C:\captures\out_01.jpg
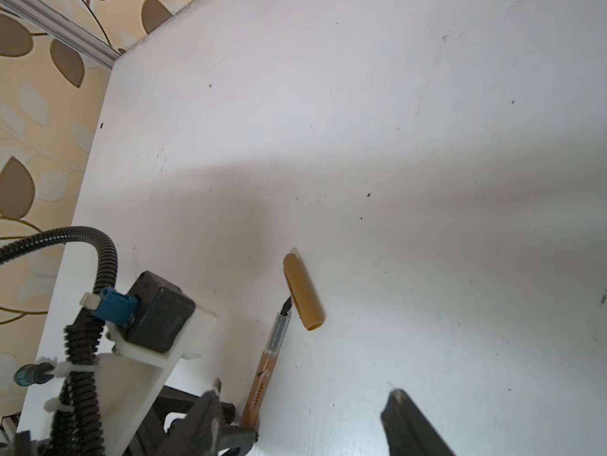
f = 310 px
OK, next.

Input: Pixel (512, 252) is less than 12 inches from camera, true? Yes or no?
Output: yes
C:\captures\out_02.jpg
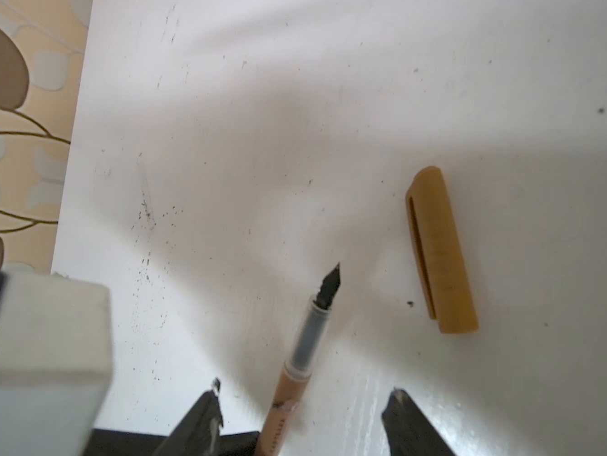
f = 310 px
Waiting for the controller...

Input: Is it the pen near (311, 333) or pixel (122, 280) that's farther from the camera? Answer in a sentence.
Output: Between the pen near (311, 333) and pixel (122, 280), the one lying at greater depth is pixel (122, 280).
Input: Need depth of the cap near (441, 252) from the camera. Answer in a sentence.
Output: The cap near (441, 252) has a depth from the camera of 4.4 inches.
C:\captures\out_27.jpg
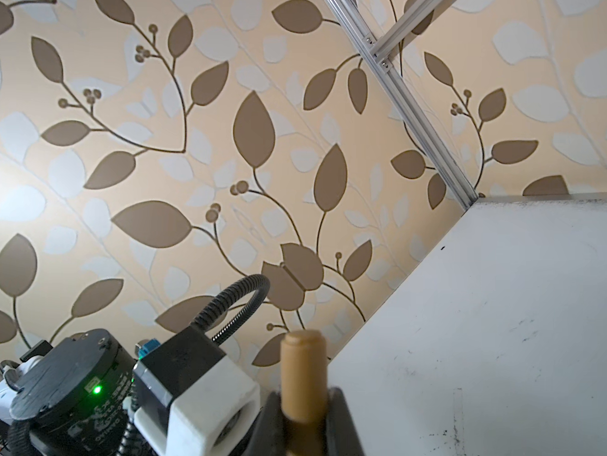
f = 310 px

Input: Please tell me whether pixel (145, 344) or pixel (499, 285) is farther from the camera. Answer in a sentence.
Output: Comparing how far pixel (145, 344) and pixel (499, 285) are from the camera, the farther is pixel (499, 285).
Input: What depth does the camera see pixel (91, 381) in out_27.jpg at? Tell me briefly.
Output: The depth of pixel (91, 381) in out_27.jpg is 6.7 inches.
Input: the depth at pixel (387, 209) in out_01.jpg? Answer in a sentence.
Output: Along the camera's viewing axis, pixel (387, 209) in out_01.jpg is 8.5 inches out.
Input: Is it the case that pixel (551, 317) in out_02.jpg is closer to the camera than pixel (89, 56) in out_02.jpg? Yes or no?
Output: yes
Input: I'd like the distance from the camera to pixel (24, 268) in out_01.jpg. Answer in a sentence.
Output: The estimated depth of pixel (24, 268) in out_01.jpg from the camera is 23.8 inches.
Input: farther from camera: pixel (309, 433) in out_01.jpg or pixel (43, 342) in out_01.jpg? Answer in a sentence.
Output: Seen from the camera, of pixel (309, 433) in out_01.jpg and pixel (43, 342) in out_01.jpg the further one is pixel (43, 342) in out_01.jpg.
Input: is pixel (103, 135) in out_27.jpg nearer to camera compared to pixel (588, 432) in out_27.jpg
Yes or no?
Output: no
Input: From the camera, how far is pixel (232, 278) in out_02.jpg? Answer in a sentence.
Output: The estimated depth of pixel (232, 278) in out_02.jpg from the camera is 8.0 inches.
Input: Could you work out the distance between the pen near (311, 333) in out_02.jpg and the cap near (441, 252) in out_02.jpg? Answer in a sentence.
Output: The distance of the pen near (311, 333) in out_02.jpg from the cap near (441, 252) in out_02.jpg is about 2.3 inches.
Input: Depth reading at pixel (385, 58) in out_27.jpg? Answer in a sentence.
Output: Relative to the camera, pixel (385, 58) in out_27.jpg sits at a depth of 28.3 inches.
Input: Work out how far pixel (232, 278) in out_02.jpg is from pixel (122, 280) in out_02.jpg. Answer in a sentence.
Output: Between pixel (232, 278) in out_02.jpg and pixel (122, 280) in out_02.jpg, the distance is 7.3 inches.
